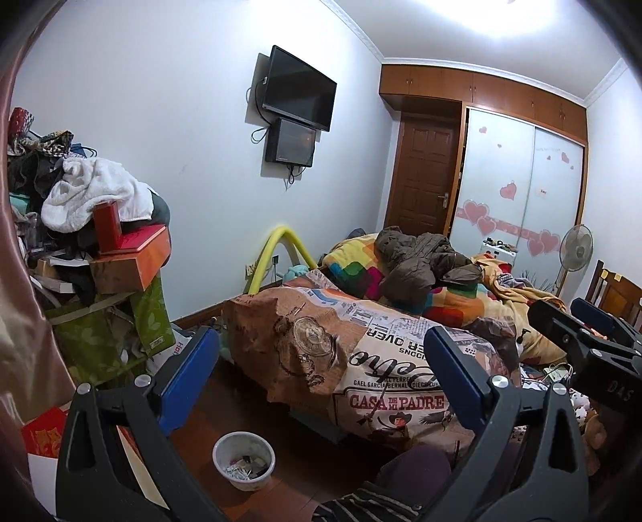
- Kindly provide the distance between the television @ (299, 88) and the bed @ (385, 361).
- 1.59 metres
- Kindly provide the distance between the spot at pixel (389, 233) and the smaller screen @ (291, 143).
- 0.85 metres
- Kindly provide the distance between the waste bin @ (244, 460) and the wardrobe @ (522, 177).
- 3.03 metres
- Kindly provide the distance between the floor @ (225, 386) and the spot at pixel (496, 314).
- 1.23 metres
- Kindly provide the distance between the door @ (425, 177) and the jacket @ (421, 261).
- 2.49 metres
